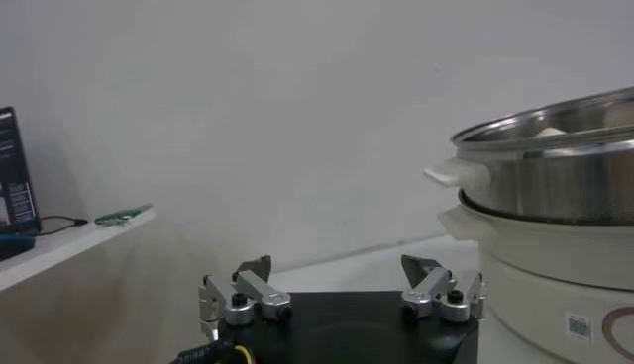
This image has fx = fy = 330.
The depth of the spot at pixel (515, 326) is 0.33m.
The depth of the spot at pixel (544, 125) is 0.45m.
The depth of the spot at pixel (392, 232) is 0.69m.
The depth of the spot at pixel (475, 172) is 0.31m.
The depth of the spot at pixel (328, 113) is 0.65m.
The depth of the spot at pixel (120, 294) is 0.75m.
